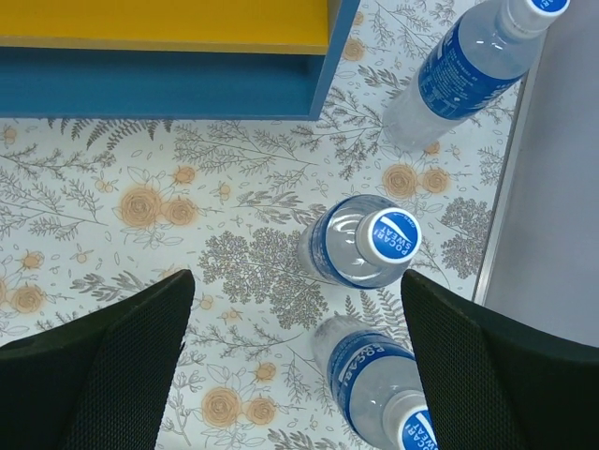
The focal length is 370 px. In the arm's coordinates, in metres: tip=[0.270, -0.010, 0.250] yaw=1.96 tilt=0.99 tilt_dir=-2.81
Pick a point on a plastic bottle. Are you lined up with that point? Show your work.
Plastic bottle: pixel (362, 244)
Spot straight below the gripper: (279, 274)
Offset right in the image ~ 0.039 m
Offset up in the image ~ 0.016 m
Image right, in the arm's axes = (cos(yaw), sin(yaw)) = (cos(1.96), sin(1.96)) = (-0.379, 0.925)
Image up, in the arm's axes = (-sin(yaw), cos(yaw)) = (-0.925, -0.379)
Move = offset right * image right + offset up * image up = 0.039 * (-0.379, 0.925) + 0.016 * (-0.925, -0.379) = (-0.030, 0.030) m
Goal = tip + move = (0.270, -0.010) + (-0.030, 0.030) = (0.240, 0.020) m
Distance to move = sqrt((-0.030)**2 + 0.030**2) = 0.042 m
Lined up (within 0.02 m)? 0.042 >= 0.02, so no
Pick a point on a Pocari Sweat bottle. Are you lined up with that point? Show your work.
Pocari Sweat bottle: pixel (491, 46)
Spot straight below the gripper: (279, 274)
Offset right in the image ~ 0.137 m
Offset up in the image ~ 0.151 m
Image right, in the arm's axes = (cos(yaw), sin(yaw)) = (cos(1.96), sin(1.96)) = (-0.379, 0.925)
Image up, in the arm's axes = (-sin(yaw), cos(yaw)) = (-0.925, -0.379)
Move = offset right * image right + offset up * image up = 0.137 * (-0.379, 0.925) + 0.151 * (-0.925, -0.379) = (-0.192, 0.069) m
Goal = tip + move = (0.270, -0.010) + (-0.192, 0.069) = (0.078, 0.059) m
Distance to move = sqrt((-0.192)**2 + 0.069**2) = 0.204 m
Lined up (within 0.02 m)? 0.204 >= 0.02, so no
